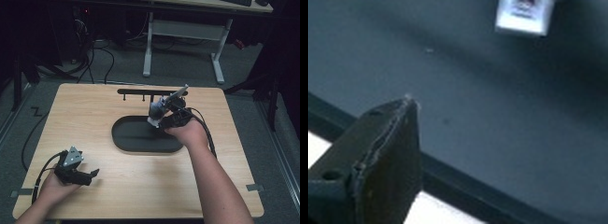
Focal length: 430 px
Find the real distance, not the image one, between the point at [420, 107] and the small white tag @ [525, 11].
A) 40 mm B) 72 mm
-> B)
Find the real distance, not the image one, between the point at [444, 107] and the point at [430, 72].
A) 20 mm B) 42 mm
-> A)
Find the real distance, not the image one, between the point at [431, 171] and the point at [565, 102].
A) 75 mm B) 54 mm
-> A)
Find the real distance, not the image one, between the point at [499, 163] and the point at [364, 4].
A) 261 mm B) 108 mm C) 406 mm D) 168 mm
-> B)
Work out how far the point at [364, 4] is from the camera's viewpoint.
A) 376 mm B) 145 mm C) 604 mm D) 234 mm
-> D)
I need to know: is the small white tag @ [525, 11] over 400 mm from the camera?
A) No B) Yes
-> A)
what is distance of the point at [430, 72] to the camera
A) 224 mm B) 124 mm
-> A)
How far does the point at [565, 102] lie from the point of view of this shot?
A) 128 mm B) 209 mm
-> B)
